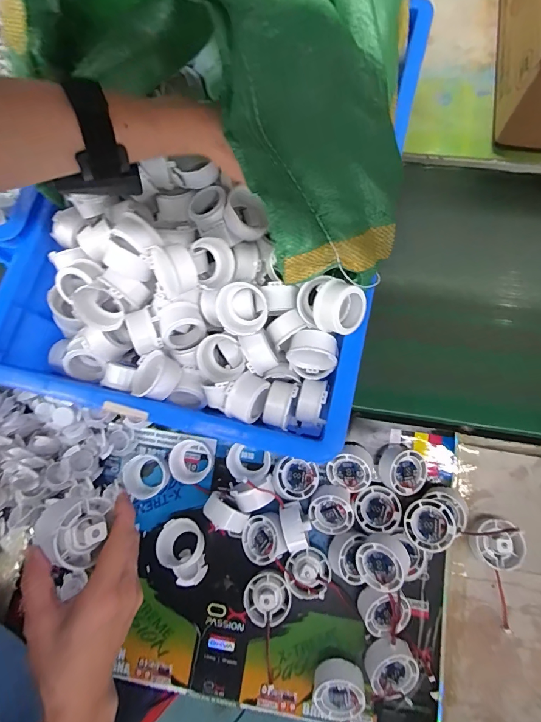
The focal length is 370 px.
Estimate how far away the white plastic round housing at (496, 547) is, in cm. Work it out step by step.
Opposite edges: (470, 544), (525, 544)
Real size ≈ 6.5 cm
Size in the image = 525 - 470 = 55 px
Distance = focal length · real size / size in the image = 370 · 6.5 / 55 = 43.7 cm
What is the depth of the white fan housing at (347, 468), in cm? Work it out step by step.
Opposite edges: (351, 443), (351, 493)
Real size ≈ 6.1 cm
Size in the image = 493 - 443 = 50 px
Distance = focal length · real size / size in the image = 370 · 6.1 / 50 = 45.1 cm
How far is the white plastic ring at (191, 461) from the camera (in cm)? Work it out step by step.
Opposite edges: (191, 438), (191, 485)
Real size ≈ 6.1 cm
Size in the image = 485 - 438 = 47 px
Distance = focal length · real size / size in the image = 370 · 6.1 / 47 = 48.0 cm
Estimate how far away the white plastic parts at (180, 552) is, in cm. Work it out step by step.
Opposite edges: (181, 517), (181, 587)
Real size ≈ 8.6 cm
Size in the image = 587 - 517 = 70 px
Distance = focal length · real size / size in the image = 370 · 8.6 / 70 = 45.5 cm
